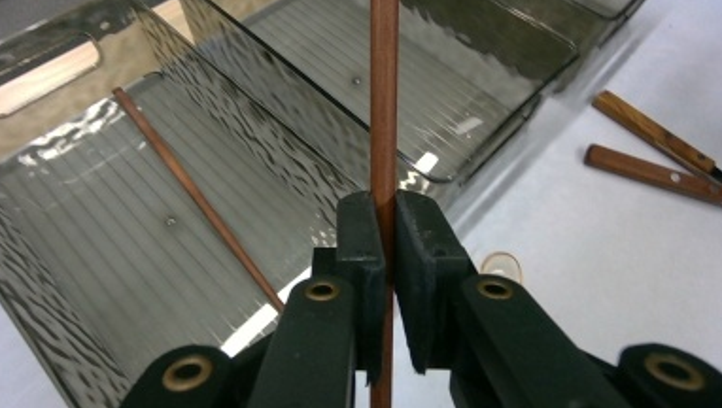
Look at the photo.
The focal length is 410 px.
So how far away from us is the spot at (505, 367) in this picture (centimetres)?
5.5 cm.

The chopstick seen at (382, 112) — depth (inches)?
3.4 in.

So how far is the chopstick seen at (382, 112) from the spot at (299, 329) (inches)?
1.8 in.

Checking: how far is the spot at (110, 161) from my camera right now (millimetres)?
294 mm.

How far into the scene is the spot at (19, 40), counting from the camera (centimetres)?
24.9 cm.

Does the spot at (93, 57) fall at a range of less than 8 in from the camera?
No.

